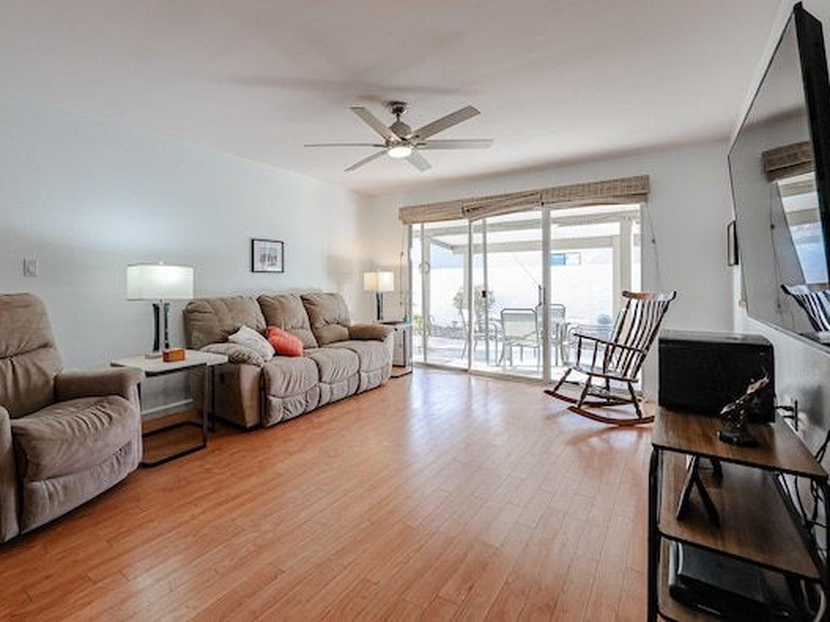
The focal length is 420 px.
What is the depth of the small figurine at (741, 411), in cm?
135.2
